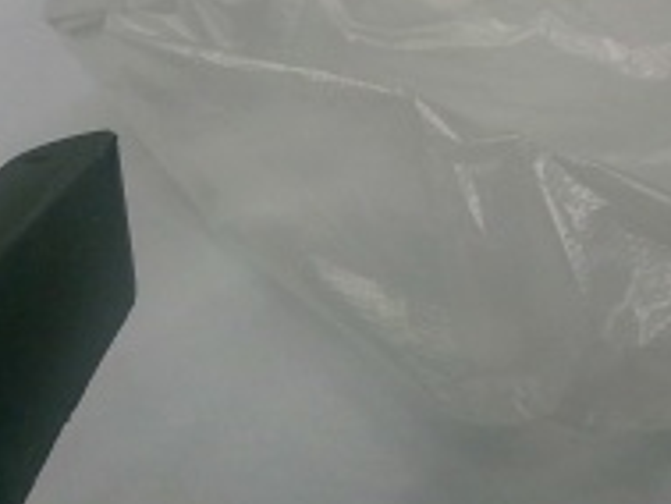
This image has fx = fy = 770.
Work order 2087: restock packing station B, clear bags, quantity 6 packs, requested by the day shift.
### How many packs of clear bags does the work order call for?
The work order calls for 6 packs of clear bags.

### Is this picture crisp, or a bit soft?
Soft and slightly blurry

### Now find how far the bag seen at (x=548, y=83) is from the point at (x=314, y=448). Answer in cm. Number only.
7.8

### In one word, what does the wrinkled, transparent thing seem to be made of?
Plastic

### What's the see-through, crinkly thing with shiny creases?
A clear bag or wrapper

